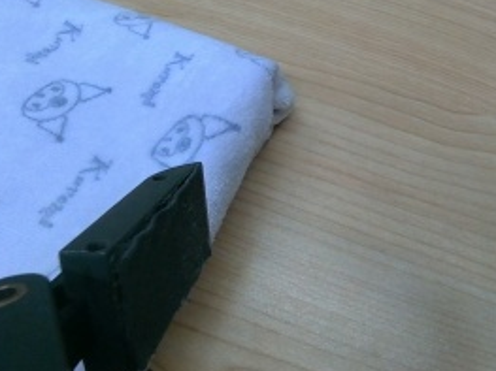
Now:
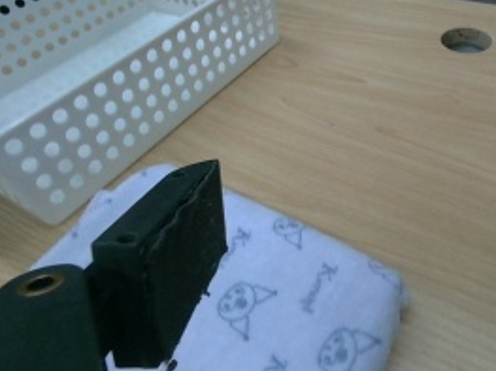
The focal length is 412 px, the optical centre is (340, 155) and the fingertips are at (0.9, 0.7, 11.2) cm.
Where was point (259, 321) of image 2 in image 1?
[81, 120]
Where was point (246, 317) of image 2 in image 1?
[63, 116]
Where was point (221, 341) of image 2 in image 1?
[22, 144]
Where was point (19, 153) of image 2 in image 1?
out of view
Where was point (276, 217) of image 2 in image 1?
[121, 10]
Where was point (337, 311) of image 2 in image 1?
[185, 99]
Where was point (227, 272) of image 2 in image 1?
[43, 69]
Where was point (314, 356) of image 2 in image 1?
[147, 150]
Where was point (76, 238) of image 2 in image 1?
out of view
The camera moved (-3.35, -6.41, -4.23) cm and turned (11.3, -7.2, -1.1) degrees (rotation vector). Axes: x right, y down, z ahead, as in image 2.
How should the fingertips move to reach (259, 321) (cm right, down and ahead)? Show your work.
In image 1: (81, 120)
Lens distortion: small
Without the rotation = (81, 120) rotated by (-11.3, 7.2, 1.1) degrees = (148, 197)
Shift in y = 197 − 321 = -124 px
Pixels from centre = 197 − 155 = 42 px
Depth = (focal length × move down − pixels from centre × move ahead) ÷ shift = (412 × (-6.41) − 42 × (-4.23)) ÷ (-124) = (-2640.92 − (-177.66)) ÷ (-124) = -2463.26 ÷ (-124) = 19.9 cm
Right of the camera = (x − centre x) × depth ÷ focal length = (259 − 340) × 19.9 ÷ 412 = -3.9 cm
Down from the camera = (y − centre y) × depth ÷ focal length = (321 − 155) × 19.9 ÷ 412 = 8.0 cm
From the fingertips = (right, down, depth) − fingertips = (-3.9, 8.0, 19.9) − (0.9, 0.7, 11.2) = (-4.8, 7.3, 8.7) cm
Between the fingers? no
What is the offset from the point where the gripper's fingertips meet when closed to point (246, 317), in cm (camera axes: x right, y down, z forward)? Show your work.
In image 1: (63, 116)
Lens distortion: small
Without the rotation = (63, 116) rotated by (-11.3, 7.2, 1.1) degrees = (133, 193)
Shift in y = 193 − 317 = -124 px
Pixels from centre = 193 − 155 = 38 px
Depth = (focal length × move down − pixels from centre × move ahead) ÷ shift = (412 × (-6.41) − 38 × (-4.23)) ÷ (-124) = (-2640.92 − (-160.74)) ÷ (-124) = -2480.18 ÷ (-124) = 20.0 cm
Right of the camera = (x − centre x) × depth ÷ focal length = (246 − 340) × 20.0 ÷ 412 = -4.6 cm
Down from the camera = (y − centre y) × depth ÷ focal length = (317 − 155) × 20.0 ÷ 412 = 7.9 cm
From the fingertips = (right, down, depth) − fingertips = (-4.6, 7.9, 20.0) − (0.9, 0.7, 11.2) = (-5.5, 7.2, 8.8) cm
Between the fingers? no
